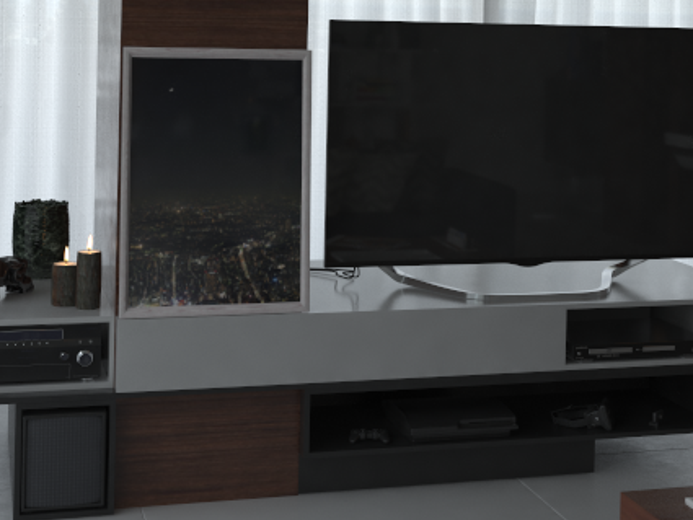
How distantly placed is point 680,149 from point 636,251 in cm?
34

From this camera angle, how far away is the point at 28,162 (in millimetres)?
5203

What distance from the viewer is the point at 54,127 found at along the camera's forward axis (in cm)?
525

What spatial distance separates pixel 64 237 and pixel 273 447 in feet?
3.03

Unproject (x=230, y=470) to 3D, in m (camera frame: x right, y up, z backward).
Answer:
(-0.31, -0.55, -3.99)

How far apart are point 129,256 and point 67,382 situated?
366mm

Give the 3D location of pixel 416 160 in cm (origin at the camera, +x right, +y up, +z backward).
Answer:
(20, 28, -414)

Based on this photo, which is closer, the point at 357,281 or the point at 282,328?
the point at 282,328

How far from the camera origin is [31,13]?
16.8 feet

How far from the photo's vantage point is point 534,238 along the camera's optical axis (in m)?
4.27

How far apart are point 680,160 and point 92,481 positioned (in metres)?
1.93

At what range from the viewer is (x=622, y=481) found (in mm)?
4192

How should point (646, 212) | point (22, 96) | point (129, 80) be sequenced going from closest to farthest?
1. point (129, 80)
2. point (646, 212)
3. point (22, 96)

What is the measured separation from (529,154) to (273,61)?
2.81ft

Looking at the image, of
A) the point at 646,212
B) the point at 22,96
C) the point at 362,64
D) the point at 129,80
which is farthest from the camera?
the point at 22,96

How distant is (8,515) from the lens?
153 inches

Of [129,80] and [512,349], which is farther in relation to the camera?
[512,349]

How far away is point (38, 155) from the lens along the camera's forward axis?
521cm

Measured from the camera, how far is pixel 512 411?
442cm

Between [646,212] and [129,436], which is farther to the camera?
[646,212]

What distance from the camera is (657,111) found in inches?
169

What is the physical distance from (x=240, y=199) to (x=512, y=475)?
3.69 ft

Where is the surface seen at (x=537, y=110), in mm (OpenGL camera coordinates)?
(561, 438, -4206)
